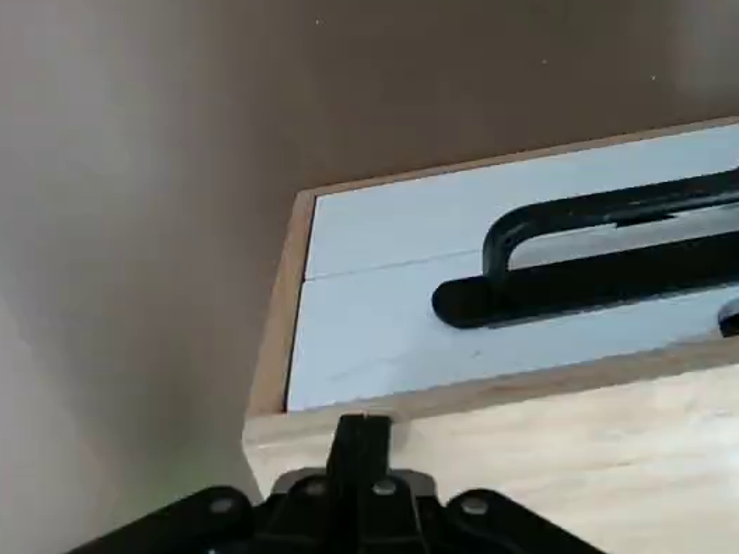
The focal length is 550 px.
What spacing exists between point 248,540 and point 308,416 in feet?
0.24

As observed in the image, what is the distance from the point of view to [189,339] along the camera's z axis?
393mm

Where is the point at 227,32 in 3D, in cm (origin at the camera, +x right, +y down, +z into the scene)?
(-7.6, -13.1, 29.1)

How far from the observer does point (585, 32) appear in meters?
0.29

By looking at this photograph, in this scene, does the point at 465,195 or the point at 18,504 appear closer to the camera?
the point at 465,195

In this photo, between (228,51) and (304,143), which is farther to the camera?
(304,143)

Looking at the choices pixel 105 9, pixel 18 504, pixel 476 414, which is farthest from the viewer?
pixel 18 504

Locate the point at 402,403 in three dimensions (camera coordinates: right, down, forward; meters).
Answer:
(0.009, 0.034, 0.147)

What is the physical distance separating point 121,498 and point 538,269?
0.44m

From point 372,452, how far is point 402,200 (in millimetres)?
170

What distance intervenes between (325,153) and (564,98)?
145mm

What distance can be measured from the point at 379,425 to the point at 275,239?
0.752ft

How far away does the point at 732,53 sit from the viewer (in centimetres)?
29.7

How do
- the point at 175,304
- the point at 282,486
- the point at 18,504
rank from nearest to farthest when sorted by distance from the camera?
the point at 282,486 < the point at 175,304 < the point at 18,504

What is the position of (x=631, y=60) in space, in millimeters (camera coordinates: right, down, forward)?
(150, -124, 300)

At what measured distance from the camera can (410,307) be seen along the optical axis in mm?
195

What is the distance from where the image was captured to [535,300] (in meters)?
0.18

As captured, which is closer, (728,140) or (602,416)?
(602,416)

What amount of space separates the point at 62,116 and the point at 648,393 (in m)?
0.33

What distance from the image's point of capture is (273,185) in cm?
33.5

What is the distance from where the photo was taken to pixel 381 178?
0.33 m

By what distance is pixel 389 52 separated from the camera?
297mm

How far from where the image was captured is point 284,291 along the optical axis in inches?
8.69
